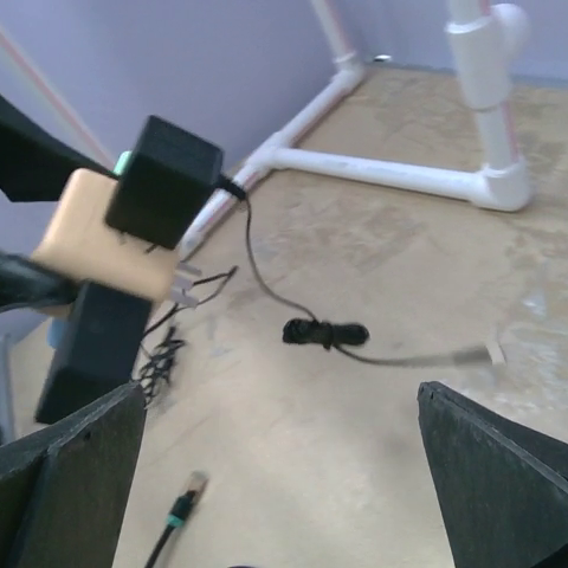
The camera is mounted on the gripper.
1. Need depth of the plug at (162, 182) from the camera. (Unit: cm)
I'd estimate 21 cm.
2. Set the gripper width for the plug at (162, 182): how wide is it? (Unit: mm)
Approximately 35 mm.
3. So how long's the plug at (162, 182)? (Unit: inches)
That's around 2 in.
